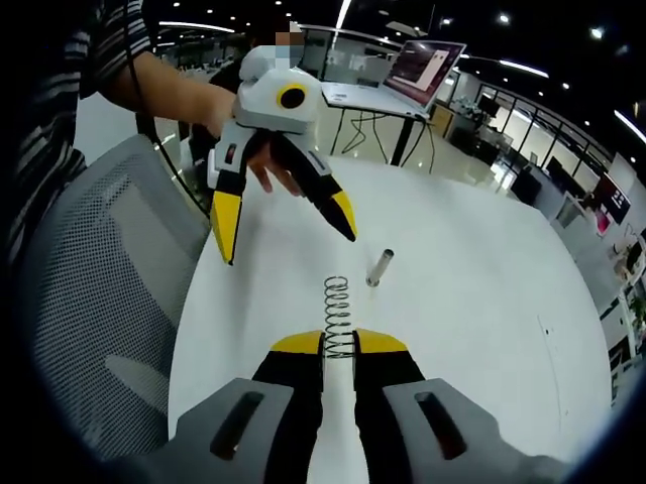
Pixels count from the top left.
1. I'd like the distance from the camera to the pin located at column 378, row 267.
Depth: 23.7cm.
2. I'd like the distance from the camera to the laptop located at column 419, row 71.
Depth: 43.9cm.
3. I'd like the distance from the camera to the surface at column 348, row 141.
Depth: 254.5cm.
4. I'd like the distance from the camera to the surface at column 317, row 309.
Depth: 22.3cm.
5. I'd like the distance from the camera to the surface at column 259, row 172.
Depth: 25.3cm.
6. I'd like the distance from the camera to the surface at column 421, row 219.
Depth: 37.4cm.
